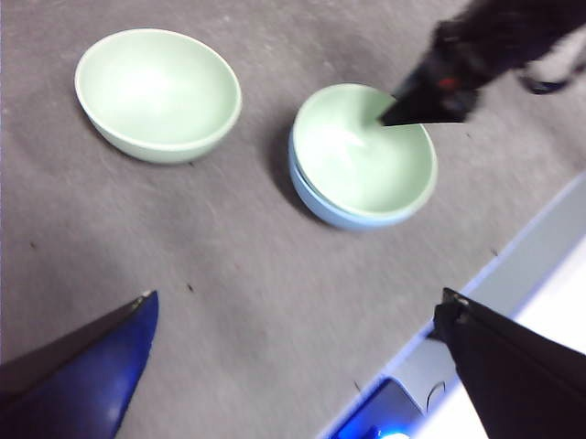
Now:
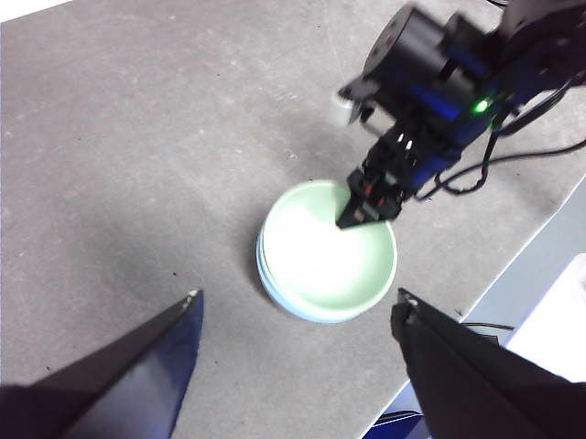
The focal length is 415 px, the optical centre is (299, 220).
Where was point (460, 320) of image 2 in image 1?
[494, 259]
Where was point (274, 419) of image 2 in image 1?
[298, 334]
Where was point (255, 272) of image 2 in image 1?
[282, 173]
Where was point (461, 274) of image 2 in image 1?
[496, 215]
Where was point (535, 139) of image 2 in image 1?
[569, 97]
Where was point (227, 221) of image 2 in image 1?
[253, 119]
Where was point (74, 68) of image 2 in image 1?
out of view
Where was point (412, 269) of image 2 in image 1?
[449, 202]
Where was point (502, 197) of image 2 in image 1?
[538, 146]
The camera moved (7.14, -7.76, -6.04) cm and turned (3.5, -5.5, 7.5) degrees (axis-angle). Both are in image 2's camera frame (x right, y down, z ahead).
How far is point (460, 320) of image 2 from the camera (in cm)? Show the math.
Match in image 1: (494, 259)
Lens distortion: small
With the camera's turn undone = (494, 259) rotated by (-3.5, 5.5, -7.5) degrees = (552, 257)
Shift in x = 552 − 460 = 92 px
Pixels from centre = 552 − 299 = 253 px
Depth = (focal length × move right − pixels from centre × move ahead) / shift = (415 × 7.14 − 253 × (-6.04)) / 92 = (2963.1 − (-1528.12)) / 92 = 4491.22 / 92 = 48.8 cm
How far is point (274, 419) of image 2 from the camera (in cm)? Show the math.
Match in image 1: (298, 334)
Lens distortion: small
With the camera's turn undone = (298, 334) rotated by (-3.5, 5.5, -7.5) degrees = (355, 359)
Shift in x = 355 − 274 = 81 px
Pixels from centre = 355 − 299 = 56 px
Depth = (focal length × move right − pixels from centre × move ahead) / shift = (415 × 7.14 − 56 × (-6.04)) / 81 = (2963.1 − (-338.24)) / 81 = 3301.34 / 81 = 40.8 cm
